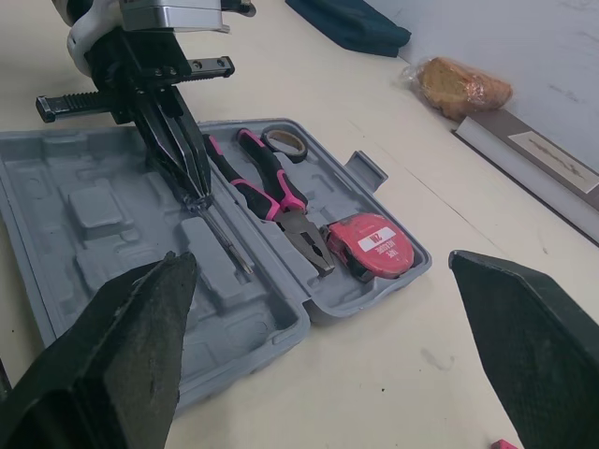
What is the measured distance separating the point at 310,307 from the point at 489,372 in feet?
0.466

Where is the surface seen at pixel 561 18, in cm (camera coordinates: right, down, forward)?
(43.7, -33.9, 61.5)

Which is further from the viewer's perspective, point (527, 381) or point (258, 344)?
point (258, 344)

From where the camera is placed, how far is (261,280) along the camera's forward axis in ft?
0.727

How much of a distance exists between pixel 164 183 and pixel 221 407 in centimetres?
15.0

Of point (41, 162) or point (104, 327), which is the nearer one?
point (104, 327)

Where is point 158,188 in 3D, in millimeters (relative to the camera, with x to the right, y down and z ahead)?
(-96, -23, 252)

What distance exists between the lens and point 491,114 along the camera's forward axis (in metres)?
0.615

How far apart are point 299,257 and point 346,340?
60mm

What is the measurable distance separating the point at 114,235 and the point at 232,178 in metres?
0.096

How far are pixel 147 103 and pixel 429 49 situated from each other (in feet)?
2.314

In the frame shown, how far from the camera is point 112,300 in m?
0.067

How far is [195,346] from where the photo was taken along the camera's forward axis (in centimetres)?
18.8

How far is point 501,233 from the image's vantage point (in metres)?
0.409

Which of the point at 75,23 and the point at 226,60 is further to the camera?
the point at 226,60

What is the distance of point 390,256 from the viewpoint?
0.265 metres

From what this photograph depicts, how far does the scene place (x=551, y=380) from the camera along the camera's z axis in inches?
2.47

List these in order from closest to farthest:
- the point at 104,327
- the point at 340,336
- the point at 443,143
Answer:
the point at 104,327 < the point at 340,336 < the point at 443,143

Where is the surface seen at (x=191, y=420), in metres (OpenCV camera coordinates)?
(-0.050, 0.092, 0.169)

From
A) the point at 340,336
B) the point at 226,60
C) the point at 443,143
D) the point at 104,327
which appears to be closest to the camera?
the point at 104,327

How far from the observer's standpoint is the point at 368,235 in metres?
0.273

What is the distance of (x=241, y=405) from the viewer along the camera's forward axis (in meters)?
0.182

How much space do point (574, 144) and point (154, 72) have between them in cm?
70.3
